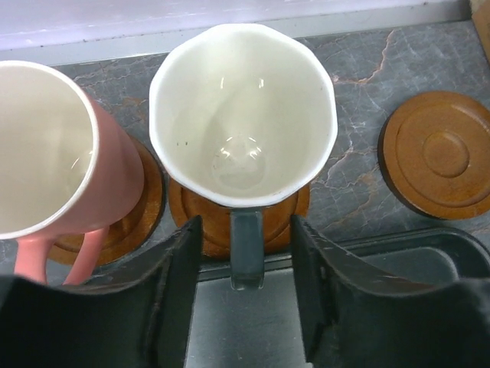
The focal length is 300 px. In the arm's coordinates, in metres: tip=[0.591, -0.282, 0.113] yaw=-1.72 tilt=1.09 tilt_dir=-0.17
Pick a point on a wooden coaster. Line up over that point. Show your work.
Wooden coaster: pixel (191, 207)
Where the gripper would land: (245, 224)
Error right in the image ≈ -0.040 m
Error up in the image ≈ 0.021 m
Image right, in the arm's axes = (cos(yaw), sin(yaw)) = (cos(-1.72), sin(-1.72)) = (-0.149, -0.989)
Image up, in the arm's axes = (-sin(yaw), cos(yaw)) = (0.989, -0.149)
Move = error right × image right + error up × image up = -0.040 × (-0.149, -0.989) + 0.021 × (0.989, -0.149) = (0.027, 0.036) m
New position = tip + move = (0.591, -0.282) + (0.027, 0.036) = (0.618, -0.246) m
Distance to move = √(0.027² + 0.036²) = 0.045 m
Lined up before the move (within 0.02 m)? 0.045 ≥ 0.02, so no
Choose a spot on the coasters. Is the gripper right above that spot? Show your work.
Coasters: pixel (445, 169)
Where the gripper would land: (245, 224)
Error right in the image ≈ 0.169 m
Error up in the image ≈ 0.055 m
Image right, in the arm's axes = (cos(yaw), sin(yaw)) = (cos(-1.72), sin(-1.72)) = (-0.149, -0.989)
Image up, in the arm's axes = (-sin(yaw), cos(yaw)) = (0.989, -0.149)
Move = error right × image right + error up × image up = 0.169 × (-0.149, -0.989) + 0.055 × (0.989, -0.149) = (0.029, -0.175) m
New position = tip + move = (0.591, -0.282) + (0.029, -0.175) = (0.620, -0.457) m
Distance to move = √(0.029² + (-0.175)²) = 0.177 m
Lined up (within 0.02 m)? 0.177 ≥ 0.02, so no
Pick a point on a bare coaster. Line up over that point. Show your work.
Bare coaster: pixel (440, 154)
Where the gripper would land: (245, 224)
Error right in the image ≈ 0.165 m
Error up in the image ≈ 0.067 m
Image right, in the arm's axes = (cos(yaw), sin(yaw)) = (cos(-1.72), sin(-1.72)) = (-0.149, -0.989)
Image up, in the arm's axes = (-sin(yaw), cos(yaw)) = (0.989, -0.149)
Move = error right × image right + error up × image up = 0.165 × (-0.149, -0.989) + 0.067 × (0.989, -0.149) = (0.042, -0.173) m
New position = tip + move = (0.591, -0.282) + (0.042, -0.173) = (0.633, -0.455) m
Distance to move = √(0.042² + (-0.173)²) = 0.178 m
Lined up before the move (within 0.02 m)? 0.178 ≥ 0.02, so no
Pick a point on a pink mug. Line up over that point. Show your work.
Pink mug: pixel (53, 154)
Where the gripper would land: (245, 224)
Error right in the image ≈ -0.133 m
Error up in the image ≈ 0.054 m
Image right, in the arm's axes = (cos(yaw), sin(yaw)) = (cos(-1.72), sin(-1.72)) = (-0.149, -0.989)
Image up, in the arm's axes = (-sin(yaw), cos(yaw)) = (0.989, -0.149)
Move = error right × image right + error up × image up = -0.133 × (-0.149, -0.989) + 0.054 × (0.989, -0.149) = (0.073, 0.123) m
New position = tip + move = (0.591, -0.282) + (0.073, 0.123) = (0.664, -0.159) m
Distance to move = √(0.073² + 0.123²) = 0.143 m
Lined up before the move (within 0.02 m)? 0.143 ≥ 0.02, so no
